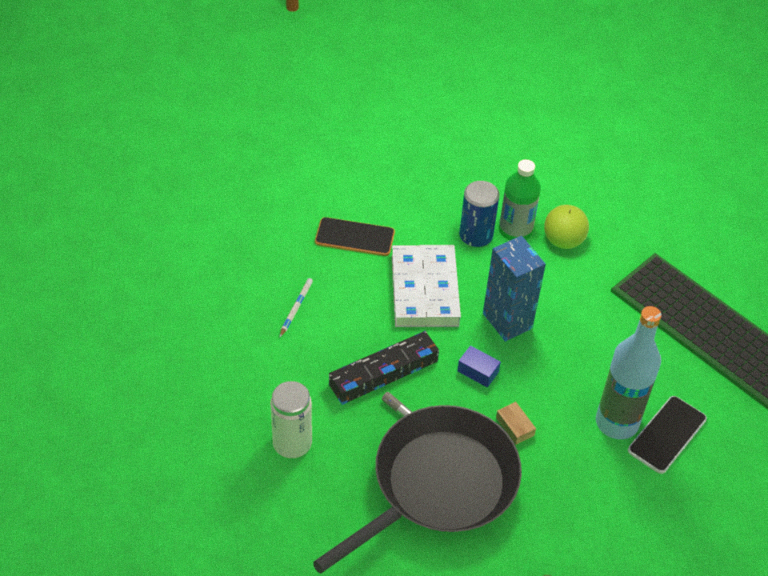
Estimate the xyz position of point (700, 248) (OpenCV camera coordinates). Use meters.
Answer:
(0.610, -0.076, 2.513)

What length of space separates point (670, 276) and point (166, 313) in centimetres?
93.9

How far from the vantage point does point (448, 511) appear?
212.8 centimetres

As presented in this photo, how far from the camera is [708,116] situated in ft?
9.012

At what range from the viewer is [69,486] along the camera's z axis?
2.137 metres

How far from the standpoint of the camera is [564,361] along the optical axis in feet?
7.651

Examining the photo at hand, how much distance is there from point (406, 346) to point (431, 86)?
71.9cm

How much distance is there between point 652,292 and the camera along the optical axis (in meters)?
2.421

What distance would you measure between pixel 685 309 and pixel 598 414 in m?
0.305

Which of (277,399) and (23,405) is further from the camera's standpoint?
(23,405)

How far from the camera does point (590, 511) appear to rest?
214.2cm

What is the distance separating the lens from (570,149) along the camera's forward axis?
8.762 ft

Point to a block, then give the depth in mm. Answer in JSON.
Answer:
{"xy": [515, 422], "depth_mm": 2218}

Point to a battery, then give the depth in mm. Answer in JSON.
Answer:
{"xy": [395, 404], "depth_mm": 2240}

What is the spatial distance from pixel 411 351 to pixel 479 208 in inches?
12.26

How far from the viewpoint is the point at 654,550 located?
210.2cm

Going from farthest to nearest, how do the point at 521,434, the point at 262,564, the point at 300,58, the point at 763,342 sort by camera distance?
1. the point at 300,58
2. the point at 763,342
3. the point at 521,434
4. the point at 262,564

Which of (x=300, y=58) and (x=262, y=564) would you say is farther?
(x=300, y=58)

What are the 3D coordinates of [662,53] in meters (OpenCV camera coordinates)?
(0.613, -0.517, 2.869)
